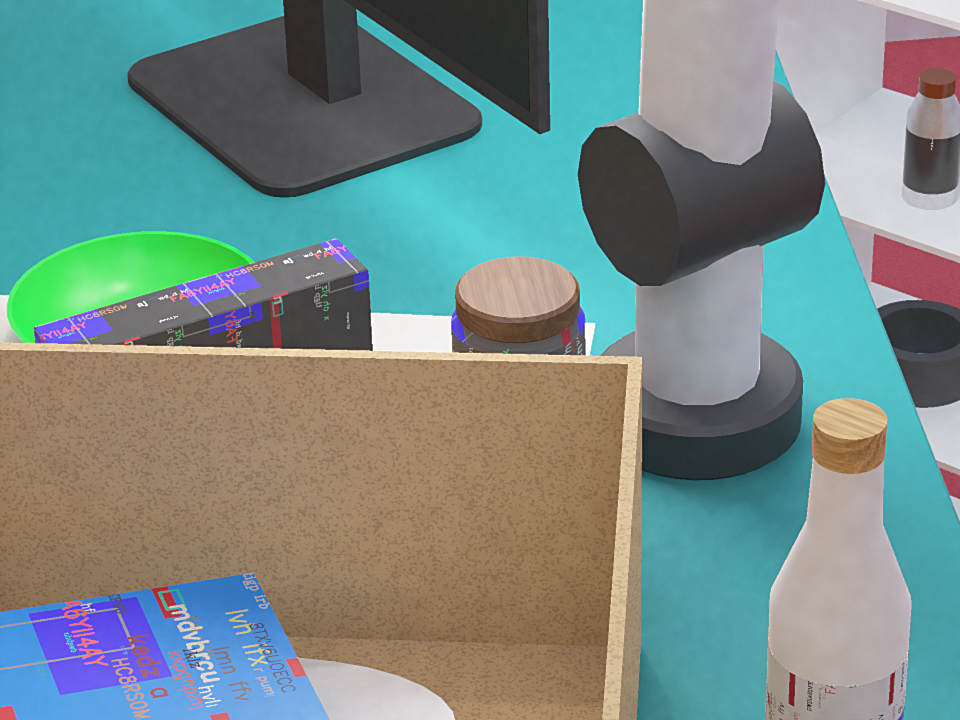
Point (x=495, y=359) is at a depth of 1.30 meters.
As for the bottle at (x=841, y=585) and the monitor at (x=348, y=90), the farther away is the monitor.
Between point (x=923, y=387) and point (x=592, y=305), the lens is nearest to point (x=592, y=305).
